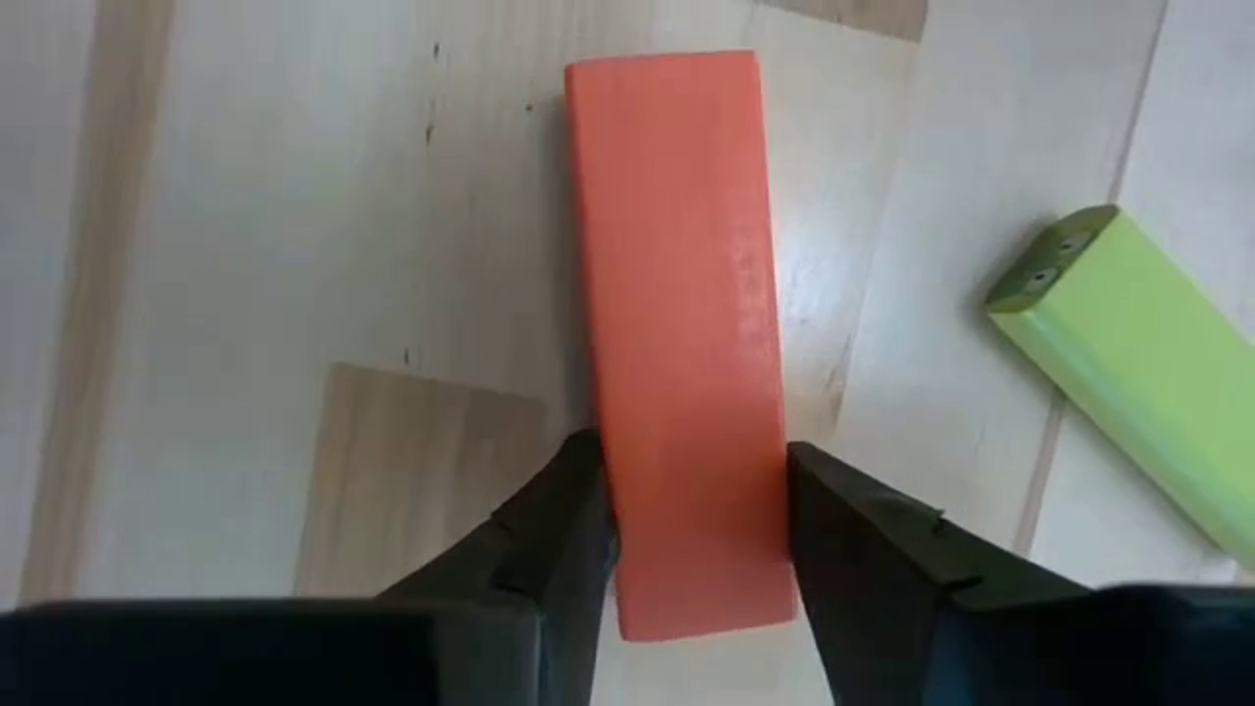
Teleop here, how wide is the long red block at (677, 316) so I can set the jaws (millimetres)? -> ~27 mm.
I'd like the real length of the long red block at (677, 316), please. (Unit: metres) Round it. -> ~0.09 m.
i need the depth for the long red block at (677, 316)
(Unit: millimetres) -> ~93 mm.
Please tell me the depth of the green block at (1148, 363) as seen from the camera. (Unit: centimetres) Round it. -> ~10 cm.
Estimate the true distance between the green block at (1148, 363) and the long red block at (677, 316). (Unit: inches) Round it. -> ~3 in.
